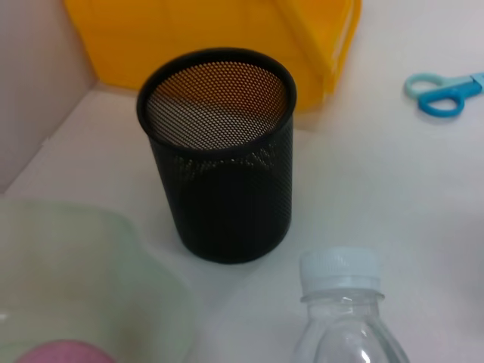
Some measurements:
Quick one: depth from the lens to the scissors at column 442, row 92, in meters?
~0.366 m.

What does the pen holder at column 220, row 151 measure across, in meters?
~0.074 m.

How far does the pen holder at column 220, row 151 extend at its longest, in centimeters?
~12.8 cm.

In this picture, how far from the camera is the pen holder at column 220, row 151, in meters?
~0.212 m.

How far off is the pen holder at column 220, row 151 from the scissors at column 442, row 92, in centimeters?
~23.6 cm.

